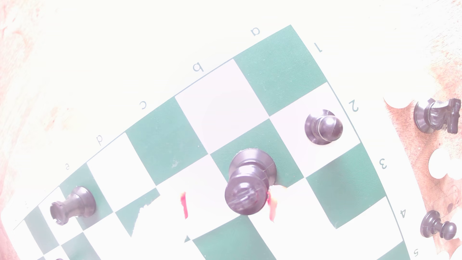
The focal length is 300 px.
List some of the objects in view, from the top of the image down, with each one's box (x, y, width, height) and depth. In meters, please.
- green and white chessboard: [8, 26, 425, 234]; 0.158 m
- white chess piece: [383, 91, 31, 18]; 0.151 m
- black chess pawn: [414, 98, 47, 36]; 0.135 m
- black chess pawn: [305, 110, 38, 35]; 0.129 m
- black chess pawn: [225, 148, 51, 67]; 0.124 m
- white chess piece: [428, 148, 23, 31]; 0.149 m
- black chess pawn: [50, 186, 46, 39]; 0.158 m
- black chess pawn: [420, 210, 37, 30]; 0.145 m

